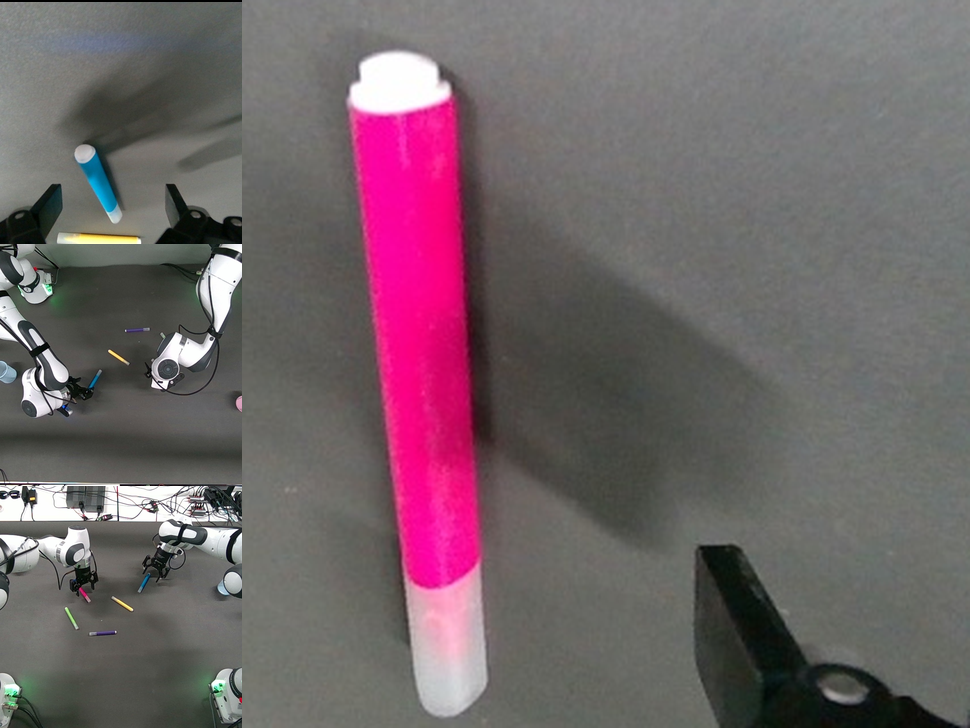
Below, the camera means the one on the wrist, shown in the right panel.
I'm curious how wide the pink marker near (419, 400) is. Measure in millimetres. 15 mm
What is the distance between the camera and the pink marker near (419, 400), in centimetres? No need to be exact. 15 cm
